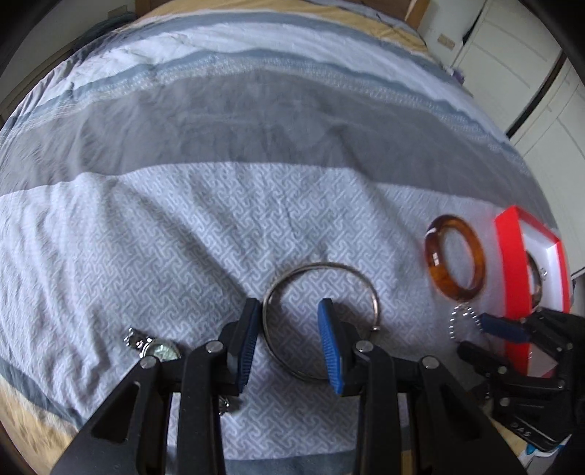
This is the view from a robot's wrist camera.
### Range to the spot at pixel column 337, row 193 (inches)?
roughly 5.7in

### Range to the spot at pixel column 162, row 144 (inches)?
roughly 5.6in

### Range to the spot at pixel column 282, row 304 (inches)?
roughly 4.6in

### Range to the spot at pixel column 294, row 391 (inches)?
roughly 3.7in

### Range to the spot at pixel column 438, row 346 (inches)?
roughly 4.7in

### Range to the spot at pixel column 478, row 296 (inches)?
roughly 5.5in

